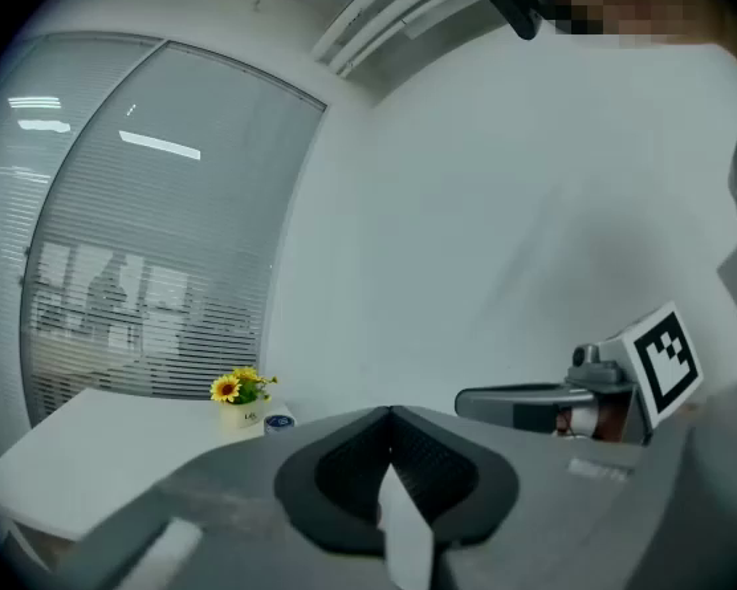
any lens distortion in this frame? yes, strong fisheye curvature
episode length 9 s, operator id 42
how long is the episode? 9 s
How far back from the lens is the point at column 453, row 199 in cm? approximately 52.9 centimetres
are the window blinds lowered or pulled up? lowered
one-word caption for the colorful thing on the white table Sunflowers
